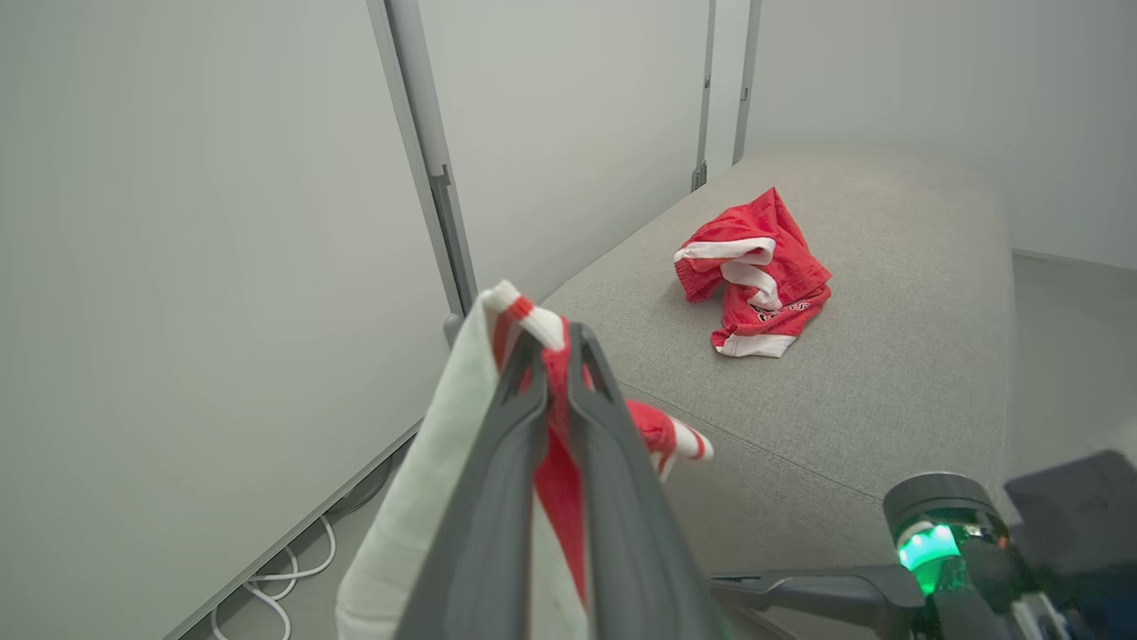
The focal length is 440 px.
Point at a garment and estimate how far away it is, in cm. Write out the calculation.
Position in the image: (743, 252)
Opposite edges: (714, 219), (792, 342)
Size in pixels = √((792 − 714)² + (342 − 219)²) = 146 px
Actual size ≈ 16.0 cm
Depth = focal length × actual size ÷ size in pixels = 440 × 16.0 ÷ 146 = 48.2 cm
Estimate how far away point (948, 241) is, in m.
0.64
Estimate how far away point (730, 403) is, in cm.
43.3
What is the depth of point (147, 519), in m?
0.49
